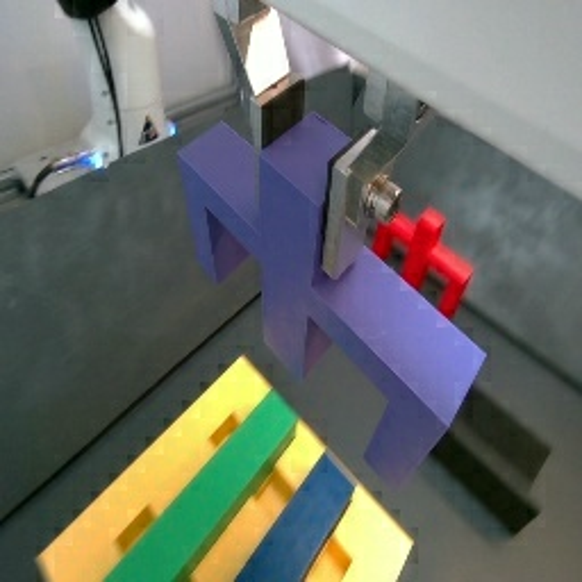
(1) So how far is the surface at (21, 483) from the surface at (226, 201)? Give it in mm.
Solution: roughly 352 mm
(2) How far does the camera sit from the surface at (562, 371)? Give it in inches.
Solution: About 20.5 in.
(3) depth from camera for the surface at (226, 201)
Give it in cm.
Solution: It's about 16.9 cm away.
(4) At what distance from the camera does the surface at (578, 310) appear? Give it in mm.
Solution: I'd estimate 520 mm.
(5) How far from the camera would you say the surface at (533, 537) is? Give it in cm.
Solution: Roughly 39.1 cm.
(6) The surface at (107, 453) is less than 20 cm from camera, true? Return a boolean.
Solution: false
